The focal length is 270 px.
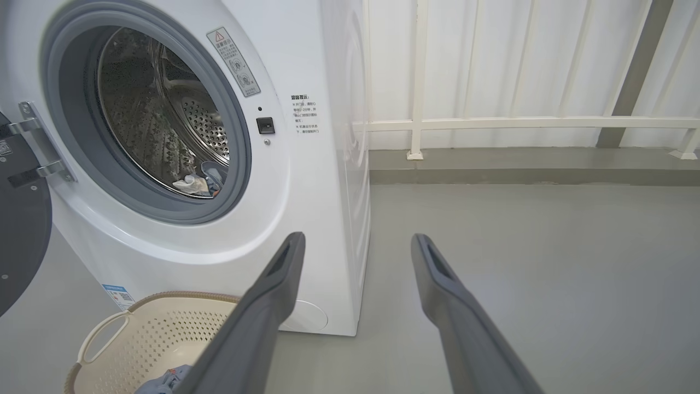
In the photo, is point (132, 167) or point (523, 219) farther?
point (523, 219)

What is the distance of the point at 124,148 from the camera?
1.540 feet

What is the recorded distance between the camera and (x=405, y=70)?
3.080ft

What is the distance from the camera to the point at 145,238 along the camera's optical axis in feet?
1.552

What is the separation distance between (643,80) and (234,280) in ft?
4.569

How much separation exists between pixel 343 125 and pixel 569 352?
565 mm

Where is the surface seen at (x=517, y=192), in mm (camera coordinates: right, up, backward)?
(599, 10, -949)

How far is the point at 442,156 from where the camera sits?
3.495 feet

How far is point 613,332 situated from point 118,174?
94.2cm

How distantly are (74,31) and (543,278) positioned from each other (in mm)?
938

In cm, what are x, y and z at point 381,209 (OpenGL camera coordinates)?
(11.3, -4.9, -92.2)

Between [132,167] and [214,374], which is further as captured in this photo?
[132,167]

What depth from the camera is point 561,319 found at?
0.524 m

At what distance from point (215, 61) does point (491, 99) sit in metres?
0.980

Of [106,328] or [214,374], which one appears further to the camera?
[106,328]

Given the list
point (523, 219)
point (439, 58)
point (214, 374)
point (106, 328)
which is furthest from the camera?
point (439, 58)

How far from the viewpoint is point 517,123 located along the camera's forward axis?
0.968 meters

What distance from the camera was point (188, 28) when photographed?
0.292m

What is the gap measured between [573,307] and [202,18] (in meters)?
0.803

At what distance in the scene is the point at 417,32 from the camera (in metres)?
0.838

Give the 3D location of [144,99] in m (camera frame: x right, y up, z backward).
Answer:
(-0.423, 0.198, -0.541)

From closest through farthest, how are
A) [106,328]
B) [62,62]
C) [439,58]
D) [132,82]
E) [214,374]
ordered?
[214,374]
[62,62]
[106,328]
[132,82]
[439,58]

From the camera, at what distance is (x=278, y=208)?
1.281ft
